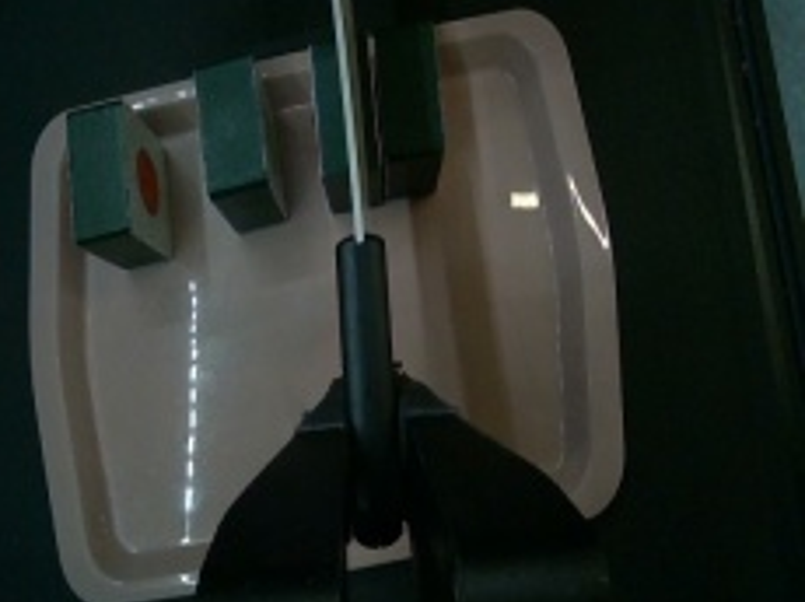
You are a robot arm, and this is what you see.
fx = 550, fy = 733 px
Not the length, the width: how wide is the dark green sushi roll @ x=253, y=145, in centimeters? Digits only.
2.4
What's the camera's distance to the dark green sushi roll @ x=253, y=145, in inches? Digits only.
7.3
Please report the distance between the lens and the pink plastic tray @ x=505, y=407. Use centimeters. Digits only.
20.8
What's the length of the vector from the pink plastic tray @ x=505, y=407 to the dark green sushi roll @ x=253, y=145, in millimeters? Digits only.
117
